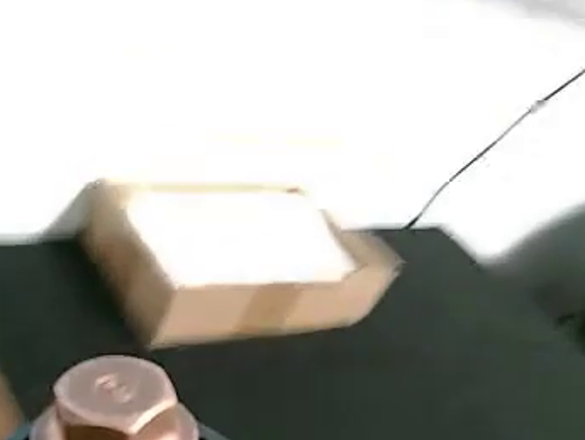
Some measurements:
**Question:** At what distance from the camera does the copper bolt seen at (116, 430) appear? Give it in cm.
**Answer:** Around 9.5 centimeters.

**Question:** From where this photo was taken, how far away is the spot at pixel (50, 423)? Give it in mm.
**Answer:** 102 millimeters from the camera.

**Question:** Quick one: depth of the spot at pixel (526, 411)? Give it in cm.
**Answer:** Maybe 57.5 centimeters.

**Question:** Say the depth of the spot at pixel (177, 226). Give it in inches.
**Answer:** 19.4 inches from the camera.

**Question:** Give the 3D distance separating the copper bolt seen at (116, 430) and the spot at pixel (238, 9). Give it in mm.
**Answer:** Somewhere around 405 millimeters.

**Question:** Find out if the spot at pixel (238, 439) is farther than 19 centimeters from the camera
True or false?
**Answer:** true

